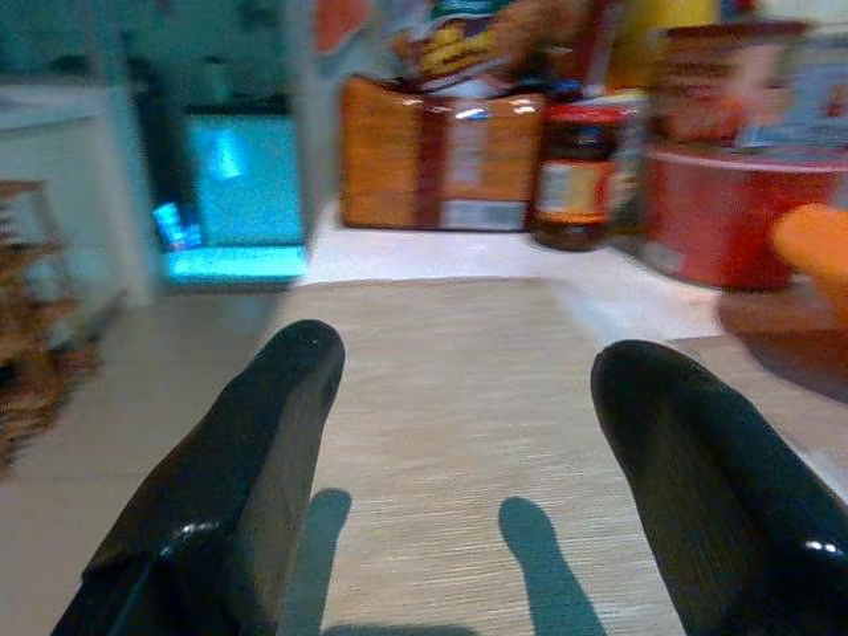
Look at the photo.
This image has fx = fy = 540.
Operator: Depth estimate for the jar @ (581, 133), please.
Robot: 0.389 meters
Operator: Measure longest side of the jar @ (581, 133).
Robot: 0.106 meters
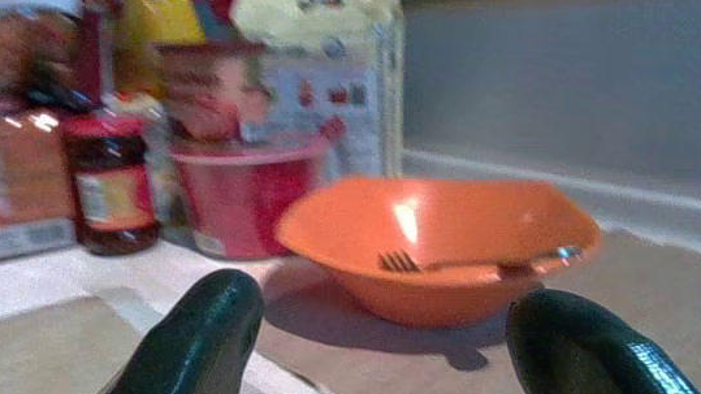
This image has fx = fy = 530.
Operator: Depth estimate for the fork @ (397, 260), please.
Robot: 0.371 meters
Operator: Measure longest side of the dark jar @ (104, 144).
Robot: 0.108 meters
